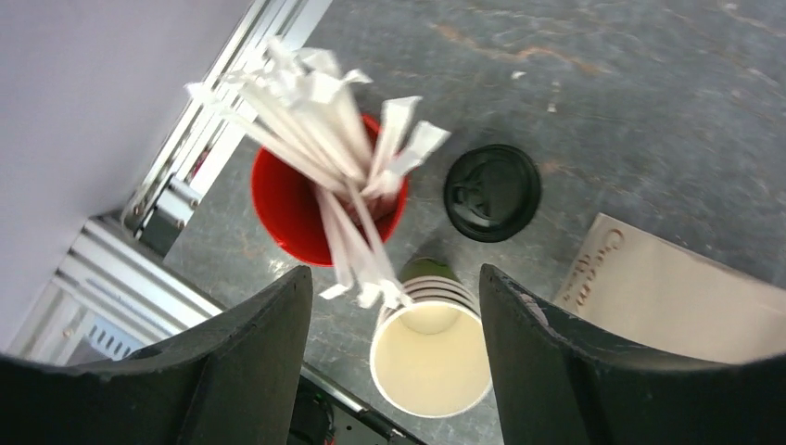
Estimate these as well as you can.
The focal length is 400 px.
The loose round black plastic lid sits 38.8 cm from the camera.
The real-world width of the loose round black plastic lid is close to 9.5 cm.
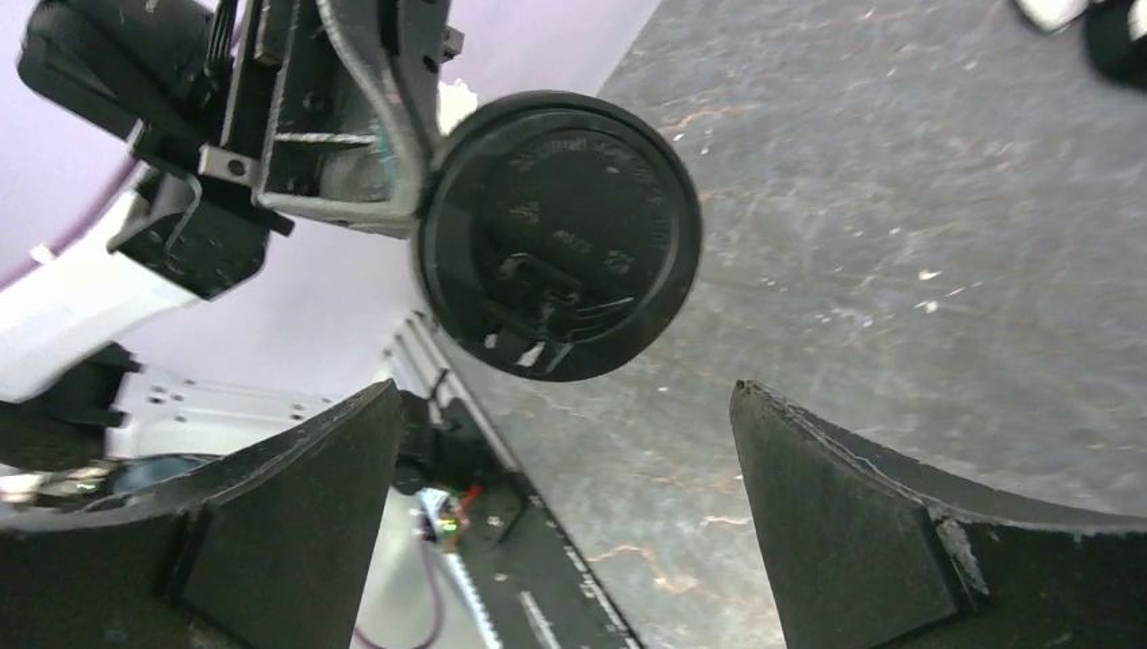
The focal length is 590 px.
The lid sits 17.1 cm from the camera.
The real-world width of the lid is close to 8.0 cm.
